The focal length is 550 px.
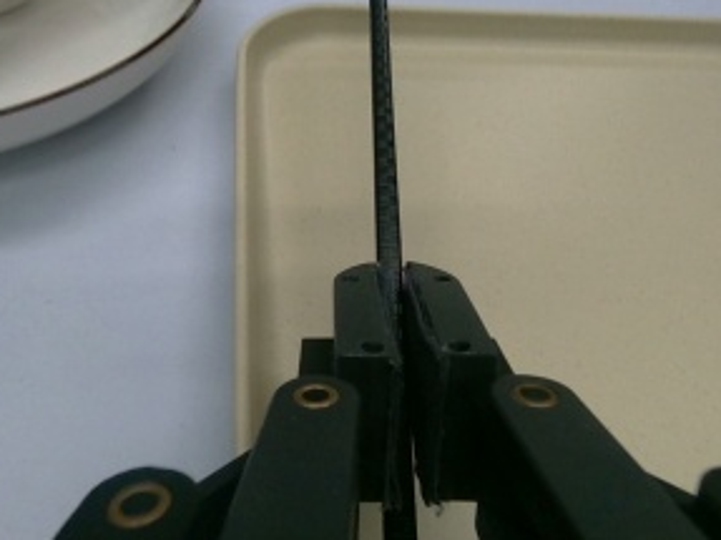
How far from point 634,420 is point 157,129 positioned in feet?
0.51

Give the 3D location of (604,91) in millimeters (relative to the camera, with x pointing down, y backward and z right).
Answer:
(-67, -210, 91)

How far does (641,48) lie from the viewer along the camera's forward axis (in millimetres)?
231

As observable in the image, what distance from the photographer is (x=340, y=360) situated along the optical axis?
7.4 cm

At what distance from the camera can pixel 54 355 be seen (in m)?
0.12

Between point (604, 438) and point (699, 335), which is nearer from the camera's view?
point (604, 438)

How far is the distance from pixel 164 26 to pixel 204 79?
21 millimetres

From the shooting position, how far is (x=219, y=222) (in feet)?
0.49

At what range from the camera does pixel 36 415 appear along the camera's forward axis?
0.365 feet

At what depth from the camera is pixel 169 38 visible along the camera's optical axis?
0.492 feet

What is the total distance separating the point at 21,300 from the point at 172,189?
1.96 inches

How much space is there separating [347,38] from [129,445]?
163mm

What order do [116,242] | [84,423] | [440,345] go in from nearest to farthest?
[440,345] < [84,423] < [116,242]

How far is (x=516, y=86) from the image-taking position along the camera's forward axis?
0.21 metres

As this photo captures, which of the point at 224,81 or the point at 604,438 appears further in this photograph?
the point at 224,81

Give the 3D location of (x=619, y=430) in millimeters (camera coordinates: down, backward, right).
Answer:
(36, -125, 58)

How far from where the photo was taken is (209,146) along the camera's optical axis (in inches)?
6.64
